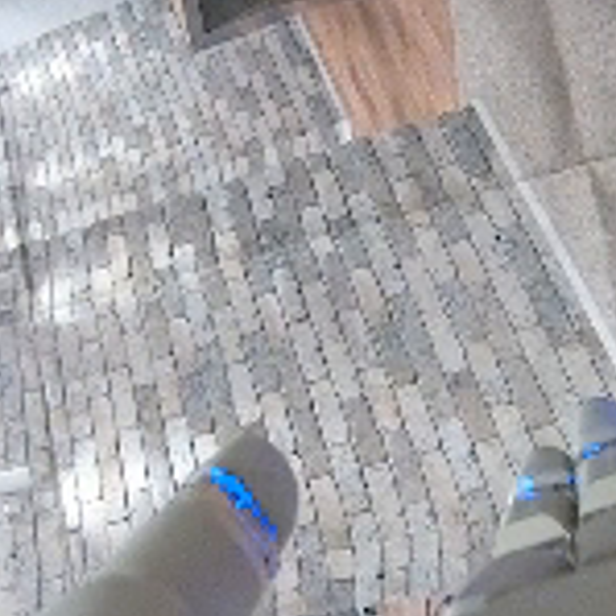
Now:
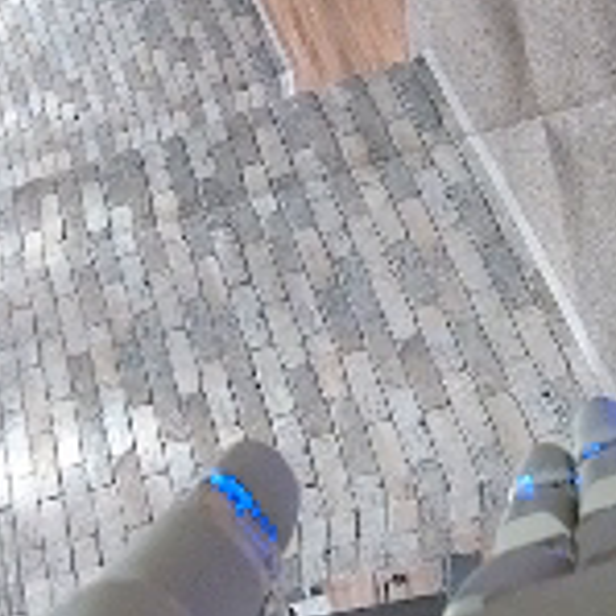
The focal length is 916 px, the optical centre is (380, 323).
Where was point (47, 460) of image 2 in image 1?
[114, 485]
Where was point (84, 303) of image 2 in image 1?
[150, 337]
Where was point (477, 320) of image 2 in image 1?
[524, 356]
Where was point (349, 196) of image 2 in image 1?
[402, 237]
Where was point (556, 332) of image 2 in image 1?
[600, 369]
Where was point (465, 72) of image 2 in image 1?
[513, 121]
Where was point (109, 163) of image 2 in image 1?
[173, 204]
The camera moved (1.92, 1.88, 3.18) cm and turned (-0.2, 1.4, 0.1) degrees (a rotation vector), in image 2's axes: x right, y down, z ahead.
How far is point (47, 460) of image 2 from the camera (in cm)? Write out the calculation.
In image 1: (114, 485)
Lens distortion: small, but non-square pixels can throw off triangulation
Depth by eye: about 60.0 cm
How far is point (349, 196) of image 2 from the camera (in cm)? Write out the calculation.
In image 1: (402, 237)
Lens distortion: small, but non-square pixels can throw off triangulation
Depth by eye: about 56.3 cm
